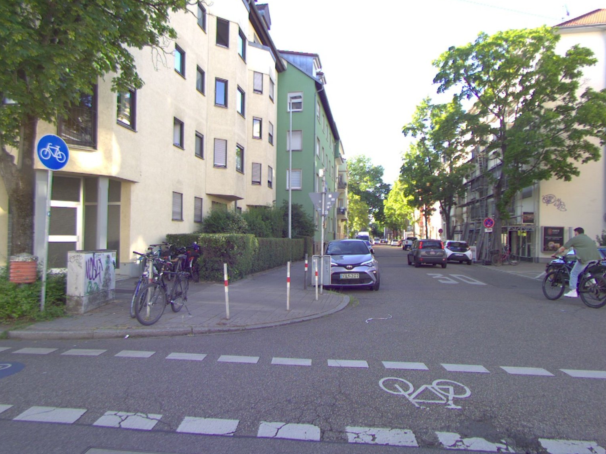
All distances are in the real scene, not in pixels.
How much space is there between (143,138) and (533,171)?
69.1ft

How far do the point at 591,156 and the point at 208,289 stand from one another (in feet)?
77.3

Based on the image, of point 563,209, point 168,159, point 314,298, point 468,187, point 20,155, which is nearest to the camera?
point 20,155

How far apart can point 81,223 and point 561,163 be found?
24.2 m

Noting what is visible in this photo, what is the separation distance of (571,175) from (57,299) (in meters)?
29.1

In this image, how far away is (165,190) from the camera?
1411cm

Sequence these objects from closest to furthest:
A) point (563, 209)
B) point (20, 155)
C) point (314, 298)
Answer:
point (20, 155), point (314, 298), point (563, 209)

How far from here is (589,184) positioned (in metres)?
25.9

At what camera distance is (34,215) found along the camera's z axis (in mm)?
9751

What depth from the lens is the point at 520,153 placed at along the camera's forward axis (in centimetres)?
2263

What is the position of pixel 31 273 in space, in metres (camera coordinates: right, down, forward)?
(-4.89, 0.80, 6.80)

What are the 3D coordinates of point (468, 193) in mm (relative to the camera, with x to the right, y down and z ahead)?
(17692, -3403, 43344)

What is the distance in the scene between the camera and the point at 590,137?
25.9 m

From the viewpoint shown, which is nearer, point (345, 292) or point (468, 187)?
point (345, 292)

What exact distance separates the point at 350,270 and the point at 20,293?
7.84 m

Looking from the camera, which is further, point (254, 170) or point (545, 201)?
point (545, 201)

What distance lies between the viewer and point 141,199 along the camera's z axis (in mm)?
12559

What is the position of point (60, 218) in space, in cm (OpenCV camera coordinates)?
(-759, -27, 1189)

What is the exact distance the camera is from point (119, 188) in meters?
11.9

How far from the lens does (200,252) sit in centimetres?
1156

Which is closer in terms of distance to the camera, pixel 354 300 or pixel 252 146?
pixel 354 300

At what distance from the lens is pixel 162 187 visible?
13.9m

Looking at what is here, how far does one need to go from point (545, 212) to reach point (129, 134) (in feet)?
83.8
